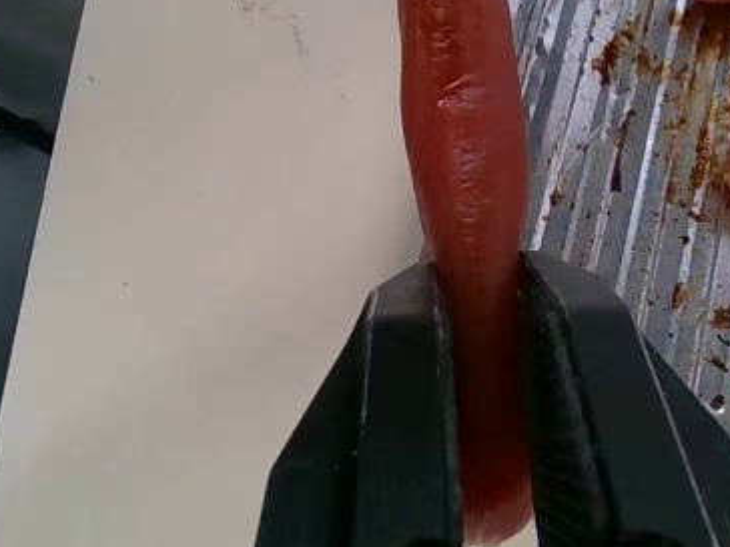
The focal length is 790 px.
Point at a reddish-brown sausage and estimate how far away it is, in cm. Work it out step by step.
Position in the image: (460, 83)
Edge pixels: (419, 208), (526, 192)
Apparent size = √((526 − 419)² + (208 − 192)²) = 108 px
Actual size ≈ 1.3 cm
Distance = focal length × actual size ÷ apparent size = 790 × 1.3 ÷ 108 = 9.5 cm
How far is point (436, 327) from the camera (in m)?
0.075
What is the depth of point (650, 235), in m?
0.174
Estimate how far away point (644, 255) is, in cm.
17.3
